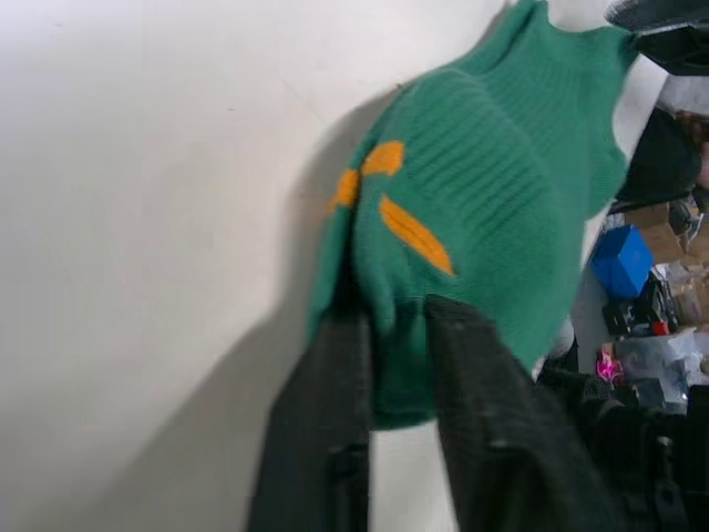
In this image, is pixel 419,264 over 300 millimeters away from the camera? Answer: nope
At what distance from the camera does pixel 155,396 appear (mm)? Answer: 80 millimeters
Tell me: pixel 108,144 or pixel 310,129, which is nearer the camera? Answer: pixel 108,144
